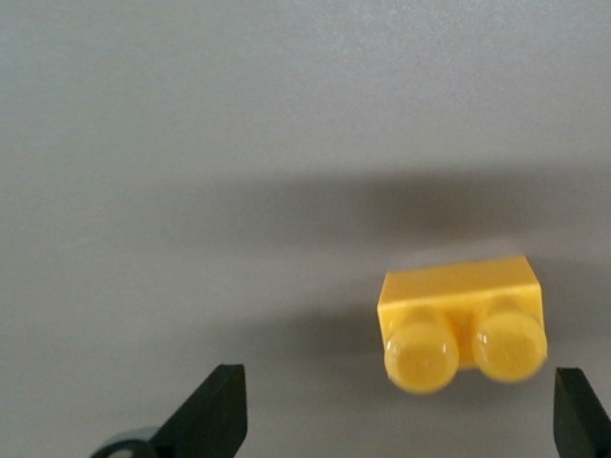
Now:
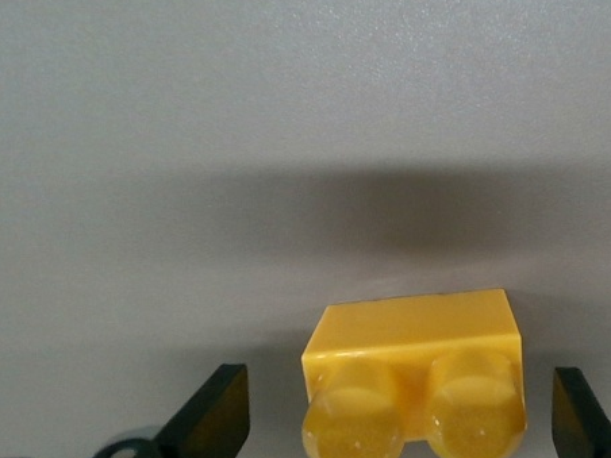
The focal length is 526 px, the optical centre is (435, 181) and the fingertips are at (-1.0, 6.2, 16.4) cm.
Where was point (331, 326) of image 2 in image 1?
[394, 284]
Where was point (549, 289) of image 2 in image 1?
[561, 254]
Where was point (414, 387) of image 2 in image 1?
[462, 326]
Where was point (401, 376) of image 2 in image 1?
[452, 318]
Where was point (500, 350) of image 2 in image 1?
[526, 297]
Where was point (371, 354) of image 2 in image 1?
[428, 303]
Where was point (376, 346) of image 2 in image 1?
[431, 297]
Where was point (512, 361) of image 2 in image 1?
[535, 305]
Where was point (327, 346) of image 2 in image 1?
[394, 298]
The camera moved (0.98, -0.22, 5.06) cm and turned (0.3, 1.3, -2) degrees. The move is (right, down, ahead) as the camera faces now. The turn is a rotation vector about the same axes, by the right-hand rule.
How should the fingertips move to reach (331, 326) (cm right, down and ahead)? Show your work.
In image 1: (394, 284)
Lens distortion: small
Corrected for the turn = (394, 284) rotated by (-0.3, -1.3, 2) degrees = (378, 285)
Disparity in x = 378 - 331 = 47 px
Pixels from centre = 378 - 435 = -57 px
Depth = (focal length * move right - pixels from centre * move ahead) / disparity = (526 * 0.98 - (-57) * 5.06) / 47 = (515.48 - (-288.42)) / 47 = 803.9 / 47 = 17.1 cm
Right of the camera = (x - centre x) * depth / focal length = (331 - 435) * 17.1 / 526 = -3.4 cm
Down from the camera = (y - centre y) * depth / focal length = (326 - 181) * 17.1 / 526 = 4.7 cm
Offset = (right, down, depth) - fingertips = (-3.4, 4.7, 17.1) - (-1.0, 6.2, 16.4) = (-2.4, -1.5, 0.7) cm
Between the fingers? maybe
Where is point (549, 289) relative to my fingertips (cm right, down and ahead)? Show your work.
In image 1: (561, 254)
Lens distortion: small
Corrected for the turn = (561, 254) rotated by (-0.3, -1.3, 2) degrees = (546, 261)
Disparity in y = 261 - 289 = -28 px
Pixels from centre = 261 - 181 = 80 px
Depth = (focal length * move down - pixels from centre * move ahead) / disparity = (526 * (-0.22) - 80 * 5.06) / (-28) = (-115.72 - 404.8) / (-28) = -520.52 / (-28) = 18.6 cm
Right of the camera = (x - centre x) * depth / focal length = (549 - 435) * 18.6 / 526 = 4.0 cm
Down from the camera = (y - centre y) * depth / focal length = (289 - 181) * 18.6 / 526 = 3.8 cm
Offset = (right, down, depth) - fingertips = (4.0, 3.8, 18.6) - (-1.0, 6.2, 16.4) = (5.0, -2.4, 2.2) cm
Between the fingers? no
